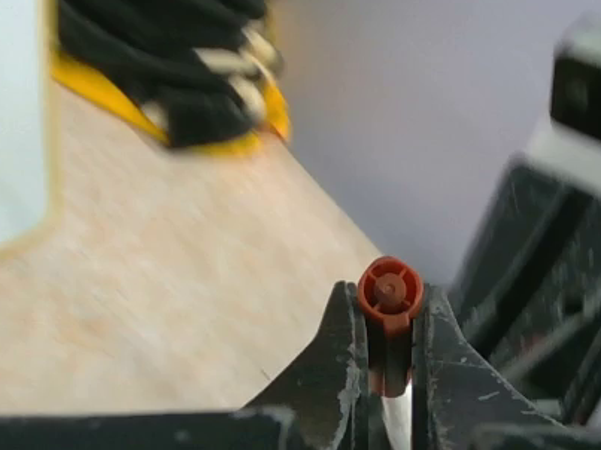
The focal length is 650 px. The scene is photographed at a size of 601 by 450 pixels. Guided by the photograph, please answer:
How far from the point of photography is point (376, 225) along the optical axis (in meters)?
0.87

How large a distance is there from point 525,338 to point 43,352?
36.3cm

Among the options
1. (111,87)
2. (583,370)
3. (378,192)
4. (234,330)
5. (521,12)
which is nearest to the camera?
(583,370)

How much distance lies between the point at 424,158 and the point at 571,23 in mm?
243

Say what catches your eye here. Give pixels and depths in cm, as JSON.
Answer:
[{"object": "reddish-brown marker cap", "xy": [389, 286], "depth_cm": 12.1}]

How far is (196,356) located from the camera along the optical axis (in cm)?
54.2

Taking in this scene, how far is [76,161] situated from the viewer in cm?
58.6

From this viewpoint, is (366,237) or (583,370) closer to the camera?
(583,370)

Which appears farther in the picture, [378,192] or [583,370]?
[378,192]

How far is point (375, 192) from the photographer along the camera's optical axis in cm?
86.7

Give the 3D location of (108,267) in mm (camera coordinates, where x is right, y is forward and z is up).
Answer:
(-151, 542, -34)

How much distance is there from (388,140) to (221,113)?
0.841ft

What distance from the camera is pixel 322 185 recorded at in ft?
2.83

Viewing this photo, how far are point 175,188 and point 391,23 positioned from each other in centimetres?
33.6

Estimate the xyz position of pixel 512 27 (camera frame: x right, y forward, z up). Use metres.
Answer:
(0.243, 0.709, 0.227)

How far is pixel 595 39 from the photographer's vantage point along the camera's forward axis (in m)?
0.22

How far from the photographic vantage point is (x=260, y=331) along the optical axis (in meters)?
0.60

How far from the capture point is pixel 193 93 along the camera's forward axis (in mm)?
650
